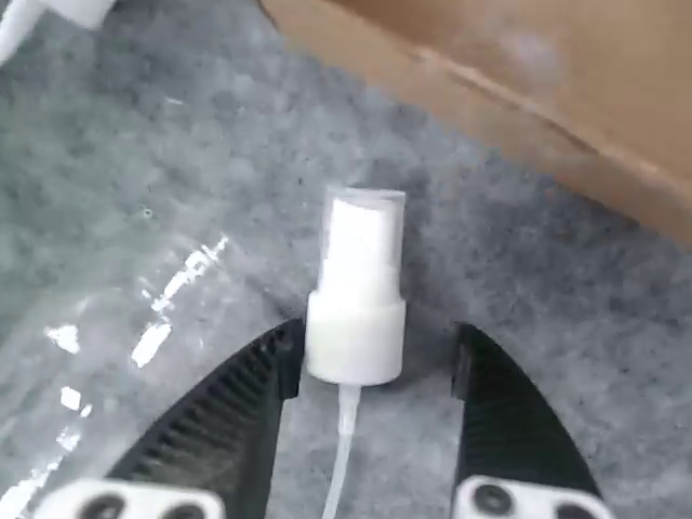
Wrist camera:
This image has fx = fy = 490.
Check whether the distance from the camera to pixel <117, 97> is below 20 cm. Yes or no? yes
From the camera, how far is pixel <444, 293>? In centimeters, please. It's roughly 12.6 cm from the lens.
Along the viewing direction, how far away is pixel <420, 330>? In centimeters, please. Close to 12.9 cm.
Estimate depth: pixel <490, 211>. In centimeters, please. Approximately 12.1 cm.
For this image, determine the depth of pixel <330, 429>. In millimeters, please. It's about 135 mm away.
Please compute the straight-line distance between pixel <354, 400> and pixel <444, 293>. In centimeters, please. Roughly 3.7 cm in a straight line.
